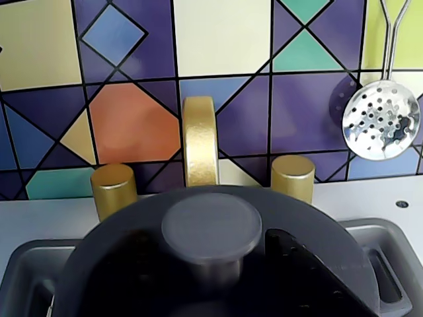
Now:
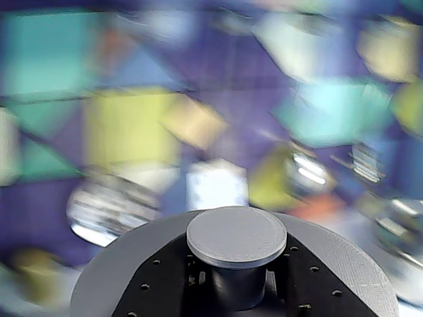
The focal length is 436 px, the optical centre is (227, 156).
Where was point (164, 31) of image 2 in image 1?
out of view
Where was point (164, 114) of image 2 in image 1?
out of view
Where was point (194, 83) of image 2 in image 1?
out of view
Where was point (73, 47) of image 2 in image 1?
out of view
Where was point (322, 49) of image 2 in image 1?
out of view
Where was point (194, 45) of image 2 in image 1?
out of view
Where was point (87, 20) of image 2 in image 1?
out of view
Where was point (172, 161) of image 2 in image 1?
out of view
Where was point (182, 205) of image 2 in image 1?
out of view
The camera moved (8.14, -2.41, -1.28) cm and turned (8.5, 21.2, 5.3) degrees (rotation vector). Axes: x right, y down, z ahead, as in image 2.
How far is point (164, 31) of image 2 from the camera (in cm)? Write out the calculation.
In image 1: out of view, so can't triangulate
Estimated depth ≈ 30.4 cm
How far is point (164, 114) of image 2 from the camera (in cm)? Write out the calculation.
In image 1: out of view, so can't triangulate
Estimated depth ≈ 32.7 cm
